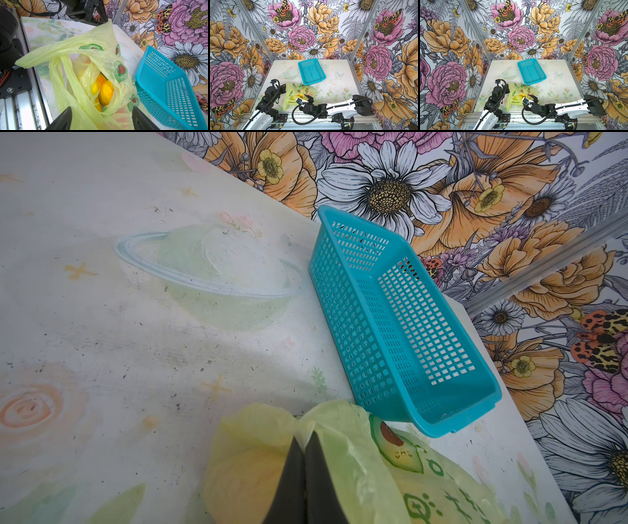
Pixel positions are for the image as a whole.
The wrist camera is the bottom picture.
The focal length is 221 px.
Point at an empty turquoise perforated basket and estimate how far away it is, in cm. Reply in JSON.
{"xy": [339, 302], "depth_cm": 34.1}
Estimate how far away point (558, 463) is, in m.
0.578
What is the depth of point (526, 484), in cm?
45.2
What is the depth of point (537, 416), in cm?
63.3
